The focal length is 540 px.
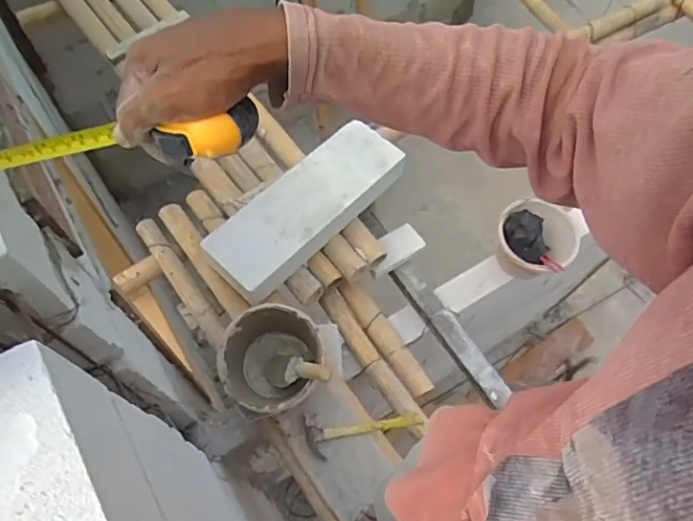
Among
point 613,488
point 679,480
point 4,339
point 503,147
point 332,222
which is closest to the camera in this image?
point 679,480

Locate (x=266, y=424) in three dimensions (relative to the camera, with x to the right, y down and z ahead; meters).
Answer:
(-0.194, 0.399, 1.304)

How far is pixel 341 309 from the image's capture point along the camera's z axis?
1493mm

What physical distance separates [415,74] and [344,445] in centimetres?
104.8

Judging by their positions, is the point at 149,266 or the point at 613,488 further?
the point at 149,266

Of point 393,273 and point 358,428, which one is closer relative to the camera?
point 358,428

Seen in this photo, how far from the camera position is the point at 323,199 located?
1.44m

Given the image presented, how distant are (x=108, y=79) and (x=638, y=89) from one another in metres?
2.55

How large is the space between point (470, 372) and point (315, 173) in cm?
67.4

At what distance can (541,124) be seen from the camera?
0.36 m

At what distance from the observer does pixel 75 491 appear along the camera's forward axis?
45.8cm

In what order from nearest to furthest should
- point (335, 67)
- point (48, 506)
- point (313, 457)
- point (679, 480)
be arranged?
1. point (679, 480)
2. point (335, 67)
3. point (48, 506)
4. point (313, 457)

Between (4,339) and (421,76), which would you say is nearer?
(421,76)

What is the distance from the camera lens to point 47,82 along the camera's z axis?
90.50 inches

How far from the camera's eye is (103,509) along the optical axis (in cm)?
46.3

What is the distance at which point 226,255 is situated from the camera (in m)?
1.33

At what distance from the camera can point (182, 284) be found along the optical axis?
1429 millimetres

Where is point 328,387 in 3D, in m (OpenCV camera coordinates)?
(-0.041, 0.295, 1.248)

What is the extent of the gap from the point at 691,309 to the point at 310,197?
48.11 inches

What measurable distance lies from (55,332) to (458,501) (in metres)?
0.56

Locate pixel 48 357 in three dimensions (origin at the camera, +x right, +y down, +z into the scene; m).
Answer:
(-0.295, 0.096, 0.530)

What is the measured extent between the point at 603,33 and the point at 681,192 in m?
1.83

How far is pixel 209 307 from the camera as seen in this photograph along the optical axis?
1.42 meters
